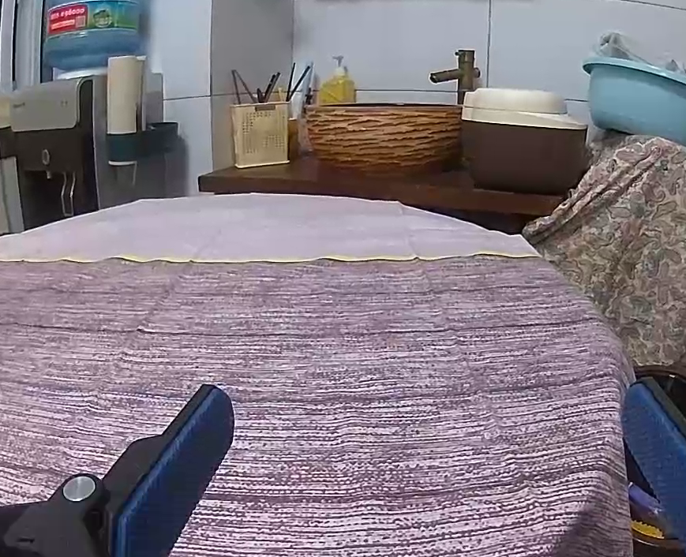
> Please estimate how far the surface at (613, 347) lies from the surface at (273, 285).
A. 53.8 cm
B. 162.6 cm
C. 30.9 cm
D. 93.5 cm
C
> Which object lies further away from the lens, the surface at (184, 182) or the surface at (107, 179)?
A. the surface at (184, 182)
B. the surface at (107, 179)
A
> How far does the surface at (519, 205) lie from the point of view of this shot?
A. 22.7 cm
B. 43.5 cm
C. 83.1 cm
C
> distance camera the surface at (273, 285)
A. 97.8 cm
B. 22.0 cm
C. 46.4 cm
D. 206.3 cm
C
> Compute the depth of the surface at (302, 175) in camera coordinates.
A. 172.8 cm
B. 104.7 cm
B
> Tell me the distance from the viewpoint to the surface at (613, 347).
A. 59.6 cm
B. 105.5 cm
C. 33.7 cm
C
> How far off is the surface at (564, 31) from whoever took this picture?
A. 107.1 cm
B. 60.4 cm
A
